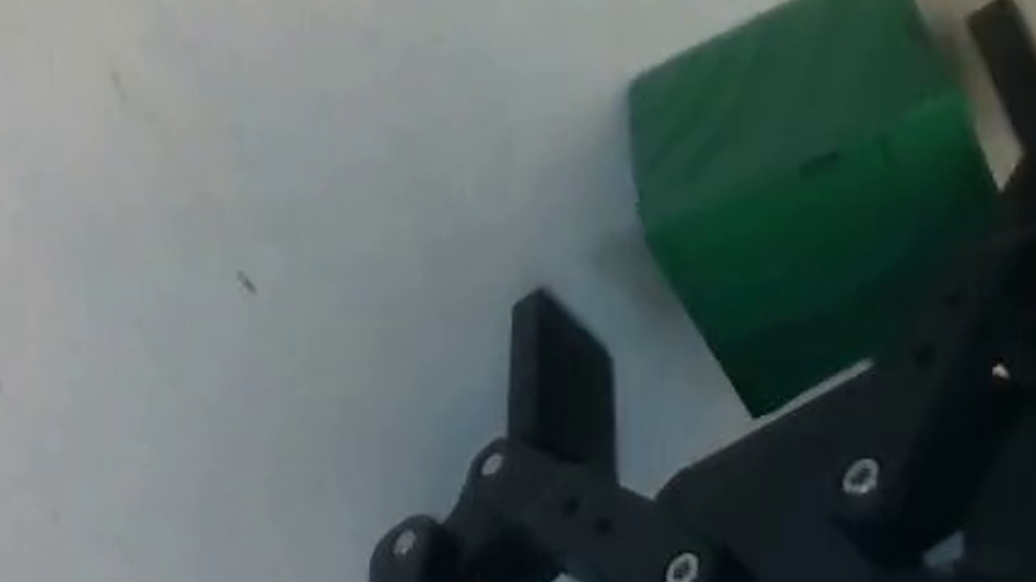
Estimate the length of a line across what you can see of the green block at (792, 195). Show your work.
Actual span: about 5.0 cm
Edge pixels: (659, 269), (966, 100)
Span in the image = sqrt((966 - 659)^2 + (269 - 100)^2) = 350 px
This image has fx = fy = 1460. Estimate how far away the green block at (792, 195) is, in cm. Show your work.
Distance from the camera = focal length * actual span / span in the image = 1460 * 5.0 / 350 = 20.9 cm
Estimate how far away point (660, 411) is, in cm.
30.2
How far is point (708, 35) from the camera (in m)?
0.250
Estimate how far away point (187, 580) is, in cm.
33.1
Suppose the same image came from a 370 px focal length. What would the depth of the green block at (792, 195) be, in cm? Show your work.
Distance from the camera = focal length * actual span / span in the image = 370 * 5.0 / 350 = 5.3 cm
